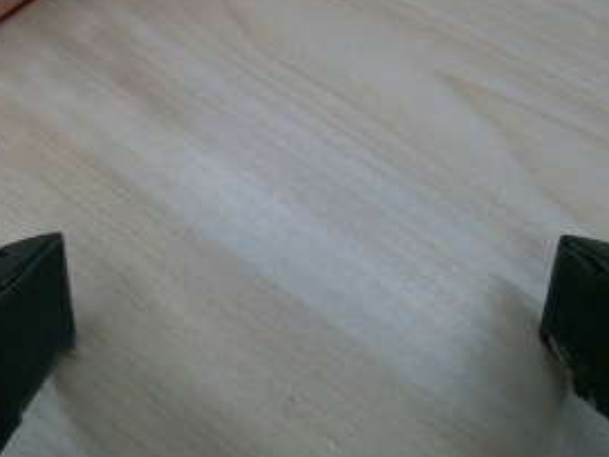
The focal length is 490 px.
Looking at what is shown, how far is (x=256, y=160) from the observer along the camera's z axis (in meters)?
0.12

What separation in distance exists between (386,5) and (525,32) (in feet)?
0.13

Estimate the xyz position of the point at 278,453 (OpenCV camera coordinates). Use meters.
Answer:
(-0.005, 0.043, 0.093)

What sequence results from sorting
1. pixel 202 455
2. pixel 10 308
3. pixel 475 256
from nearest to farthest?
pixel 10 308 → pixel 202 455 → pixel 475 256

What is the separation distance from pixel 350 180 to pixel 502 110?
0.05 meters

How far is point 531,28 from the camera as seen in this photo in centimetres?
14.2

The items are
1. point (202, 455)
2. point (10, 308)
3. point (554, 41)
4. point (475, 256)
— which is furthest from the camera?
point (554, 41)

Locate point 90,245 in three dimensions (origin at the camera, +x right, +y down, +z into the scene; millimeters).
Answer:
(-48, 4, 106)

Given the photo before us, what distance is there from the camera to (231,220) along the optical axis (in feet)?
0.36

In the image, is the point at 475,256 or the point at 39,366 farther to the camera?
the point at 475,256

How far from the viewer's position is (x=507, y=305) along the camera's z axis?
108 mm

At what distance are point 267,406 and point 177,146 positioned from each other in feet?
0.21

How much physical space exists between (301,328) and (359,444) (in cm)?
2.5

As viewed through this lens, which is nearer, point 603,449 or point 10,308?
point 10,308

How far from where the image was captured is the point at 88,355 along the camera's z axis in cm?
9.7

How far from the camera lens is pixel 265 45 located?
0.434ft

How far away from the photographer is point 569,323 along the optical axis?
0.09 metres

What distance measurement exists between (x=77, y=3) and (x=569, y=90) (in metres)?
0.14

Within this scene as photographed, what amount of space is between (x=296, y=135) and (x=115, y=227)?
4.9 cm

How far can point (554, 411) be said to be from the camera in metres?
0.10

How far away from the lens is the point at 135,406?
0.307ft

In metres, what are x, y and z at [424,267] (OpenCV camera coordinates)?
(0.026, 0.009, 0.110)
